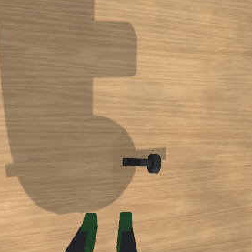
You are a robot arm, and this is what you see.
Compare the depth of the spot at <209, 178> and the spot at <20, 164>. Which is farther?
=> That's the spot at <209, 178>.
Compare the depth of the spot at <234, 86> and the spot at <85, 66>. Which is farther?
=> That's the spot at <234, 86>.
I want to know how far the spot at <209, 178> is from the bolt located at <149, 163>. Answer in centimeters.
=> About 8.1 centimeters, straight-line.
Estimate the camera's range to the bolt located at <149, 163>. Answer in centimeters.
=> 22.5 centimeters.
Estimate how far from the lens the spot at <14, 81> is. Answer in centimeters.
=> The depth is 20.6 centimeters.
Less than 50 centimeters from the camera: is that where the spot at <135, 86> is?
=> Yep.
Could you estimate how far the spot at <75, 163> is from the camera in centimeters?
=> Depth: 22.4 centimeters.
